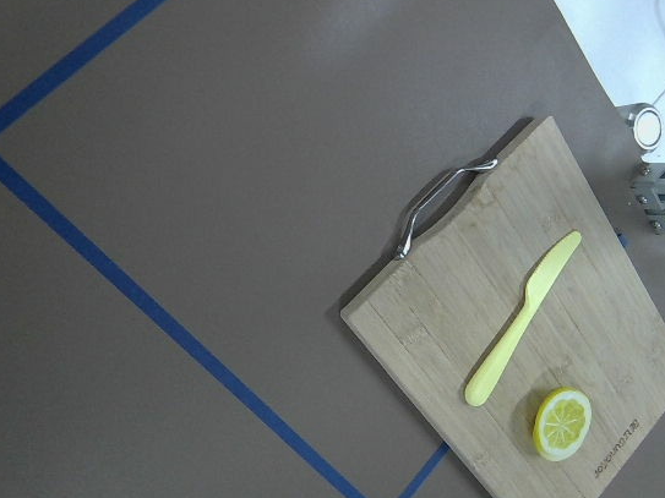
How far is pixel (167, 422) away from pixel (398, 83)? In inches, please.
11.4 in
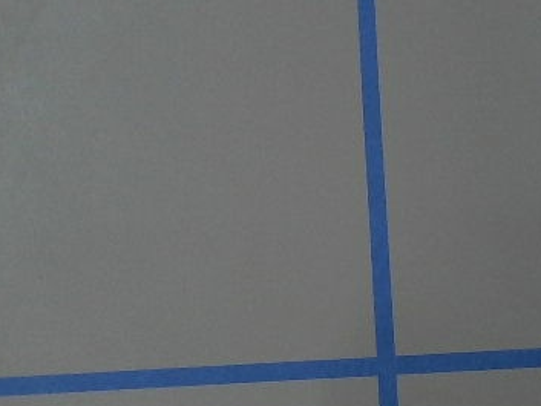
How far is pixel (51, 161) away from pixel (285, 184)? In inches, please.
5.3 in
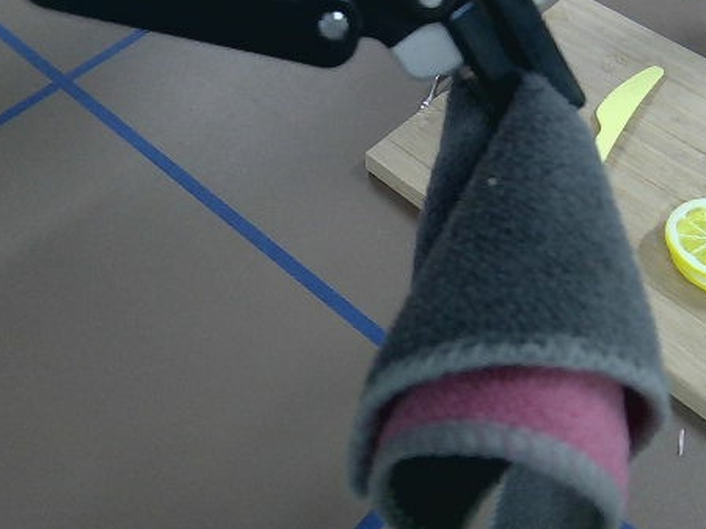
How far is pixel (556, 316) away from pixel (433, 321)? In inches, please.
0.8 in
